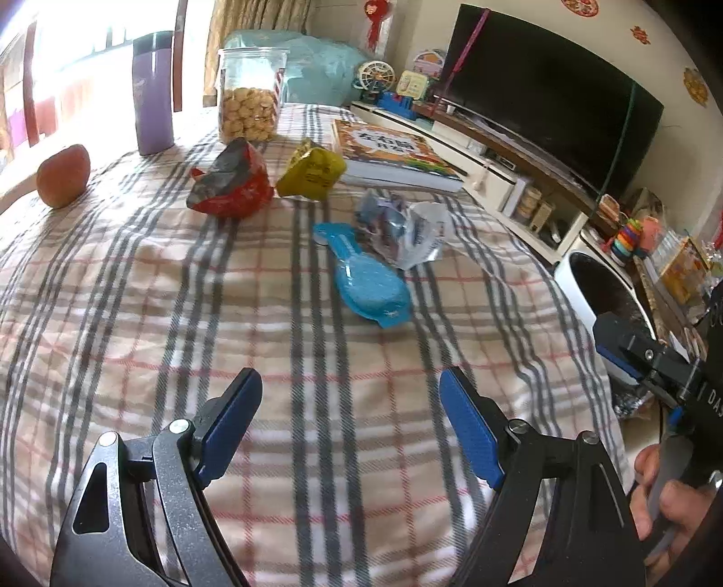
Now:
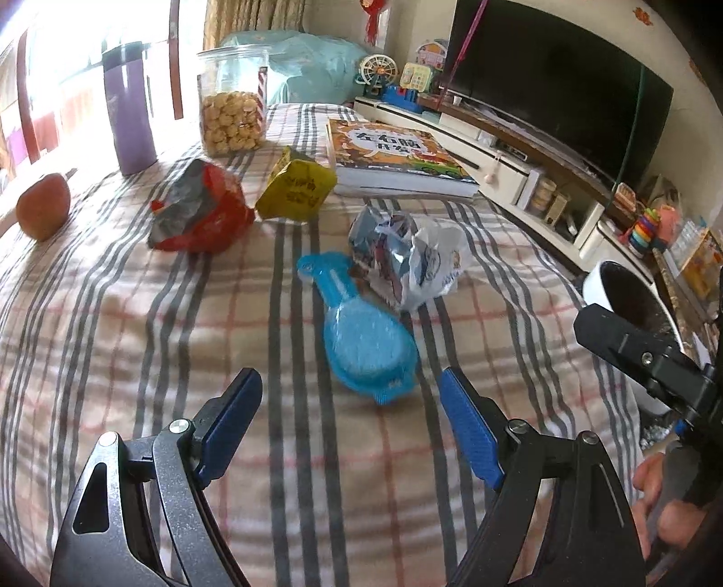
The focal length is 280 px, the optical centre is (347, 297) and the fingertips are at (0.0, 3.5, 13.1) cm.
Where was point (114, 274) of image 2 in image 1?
[146, 231]
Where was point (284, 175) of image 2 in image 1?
[306, 159]
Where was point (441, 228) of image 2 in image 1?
[430, 204]
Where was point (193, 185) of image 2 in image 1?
[230, 159]
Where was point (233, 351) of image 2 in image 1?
[261, 290]
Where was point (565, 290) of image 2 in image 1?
[535, 267]
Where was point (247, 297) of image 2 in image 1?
[272, 251]
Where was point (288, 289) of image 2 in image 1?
[306, 247]
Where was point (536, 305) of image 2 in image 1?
[508, 276]
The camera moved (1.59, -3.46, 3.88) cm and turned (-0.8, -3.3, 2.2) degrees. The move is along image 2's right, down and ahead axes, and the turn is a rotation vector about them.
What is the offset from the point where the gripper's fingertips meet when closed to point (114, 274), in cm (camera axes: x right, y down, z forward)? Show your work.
Match in image 1: (146, 231)
Lens distortion: too large to triangulate
Depth ~ 15.8 cm
Right of the camera ~ -17.9 cm
Down from the camera ~ -1.7 cm
Offset = (right, down, depth) - fingertips = (-17.9, -1.7, 15.8) - (0.0, 3.5, 13.1) = (-17.9, -5.2, 2.7) cm
Would closing now pinch that exact spot? no
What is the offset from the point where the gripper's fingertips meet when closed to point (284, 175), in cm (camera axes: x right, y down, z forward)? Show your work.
Match in image 1: (306, 159)
Lens distortion: small
With the camera's turn undone = (306, 159) rotated by (0.8, 3.3, -2.2) degrees = (317, 157)
Disparity in x = 317 - 284 = 33 px
Pixels from centre = 317 - 347 = -30 px
Depth = (focal length * move right - pixels from centre * move ahead) / disparity = (280 * 1.59 - (-30) * 3.88) / 33 = (445.2 - (-116.4)) / 33 = 561.6 / 33 = 17.0 cm
Right of the camera ~ -4.2 cm
Down from the camera ~ -8.1 cm
Offset = (right, down, depth) - fingertips = (-4.2, -8.1, 17.0) - (0.0, 3.5, 13.1) = (-4.2, -11.6, 3.9) cm
Would closing now pinch that exact spot? no
